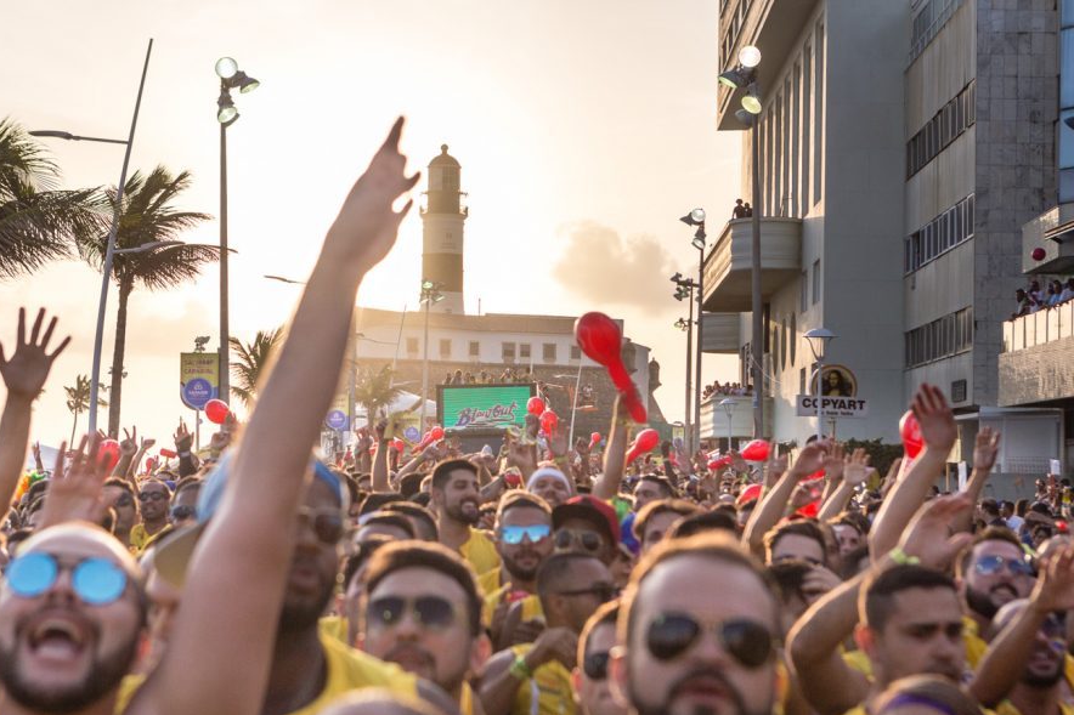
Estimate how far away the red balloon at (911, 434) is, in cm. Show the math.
Edges: (906, 411), (916, 458)
Real size ≈ 34.5 cm
Size in pixels = sqrt((916 - 906)^2 + (458 - 411)^2) = 48 px
Focal length ≈ 1430 px
Depth = focal length * real size / size in pixels = 1430 * 34.5 / 48 = 1027.8 cm
